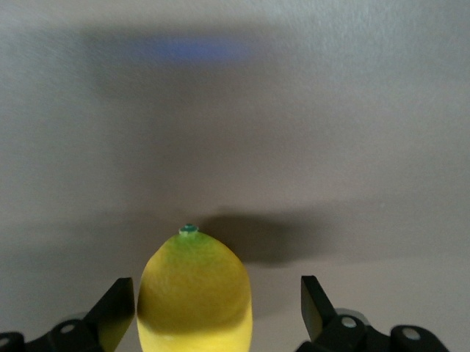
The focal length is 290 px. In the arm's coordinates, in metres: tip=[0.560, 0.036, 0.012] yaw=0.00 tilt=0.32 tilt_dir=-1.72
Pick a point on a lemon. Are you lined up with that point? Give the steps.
Lemon: pixel (194, 292)
Where the gripper would land: (220, 262)
Offset right in the image ≈ -0.007 m
Offset up in the image ≈ 0.022 m (as if seen from straight overhead; perspective puts the point's pixel below the landing spot)
Image right, in the arm's axes = (cos(yaw), sin(yaw)) = (cos(0.00), sin(0.00)) = (1.000, 0.000)
Image up, in the arm's axes = (-sin(yaw), cos(yaw)) = (0.000, 1.000)
Move = offset right × image right + offset up × image up = -0.007 × (1.000, 0.000) + 0.022 × (0.000, 1.000) = (-0.007, 0.022) m
New position = tip + move = (0.560, 0.036) + (-0.007, 0.022) = (0.553, 0.058) m
Length of the move = √((-0.007)² + 0.022²) = 0.023 m
Lined up (within 0.02 m)? 0.023 ≥ 0.02, so no
